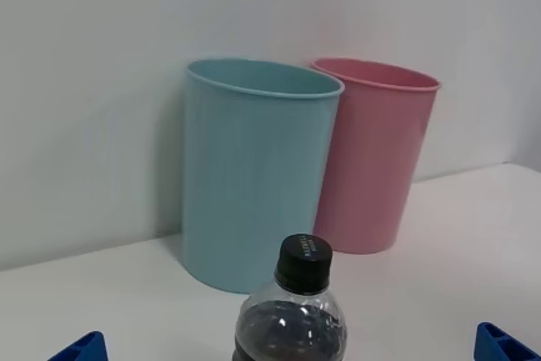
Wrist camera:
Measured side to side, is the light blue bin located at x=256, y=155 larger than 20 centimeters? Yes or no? No
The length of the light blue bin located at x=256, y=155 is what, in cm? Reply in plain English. It's about 26.4 centimeters long.
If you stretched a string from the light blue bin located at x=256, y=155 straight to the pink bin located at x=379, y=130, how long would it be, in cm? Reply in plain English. ~17.2 centimeters
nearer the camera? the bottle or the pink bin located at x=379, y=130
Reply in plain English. It looks like the bottle is nearer.
